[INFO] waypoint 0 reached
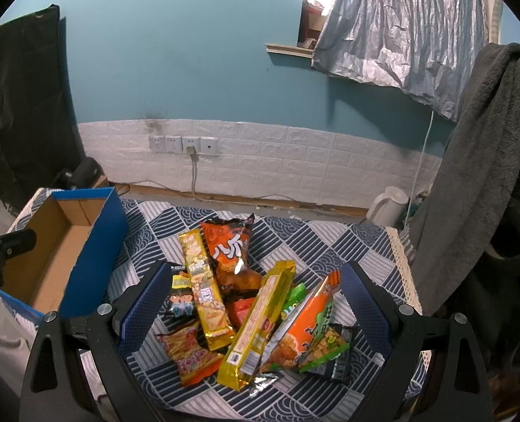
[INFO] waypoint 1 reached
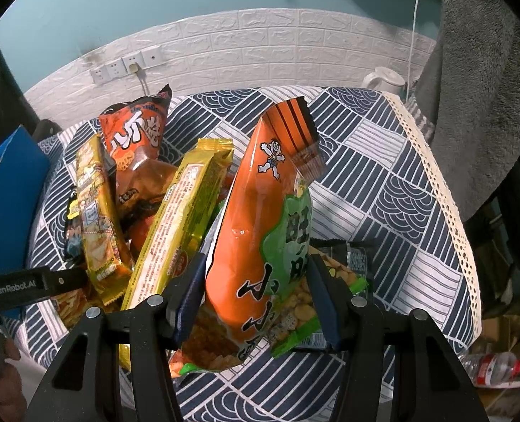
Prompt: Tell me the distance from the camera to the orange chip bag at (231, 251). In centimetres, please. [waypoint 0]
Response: 35.5 cm or so.

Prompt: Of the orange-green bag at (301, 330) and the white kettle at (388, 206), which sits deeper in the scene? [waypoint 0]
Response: Looks like the white kettle.

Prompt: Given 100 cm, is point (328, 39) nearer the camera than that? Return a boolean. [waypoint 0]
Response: true

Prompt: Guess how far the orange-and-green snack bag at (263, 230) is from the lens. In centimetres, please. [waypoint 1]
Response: Approximately 9.4 cm.

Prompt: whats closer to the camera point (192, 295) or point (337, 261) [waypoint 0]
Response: The closer one is point (192, 295).

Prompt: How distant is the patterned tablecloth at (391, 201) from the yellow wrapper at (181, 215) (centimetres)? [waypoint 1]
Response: 22.3 cm or so.

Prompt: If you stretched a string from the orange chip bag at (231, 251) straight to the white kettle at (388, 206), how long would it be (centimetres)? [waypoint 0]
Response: Somewhere around 77.7 cm.

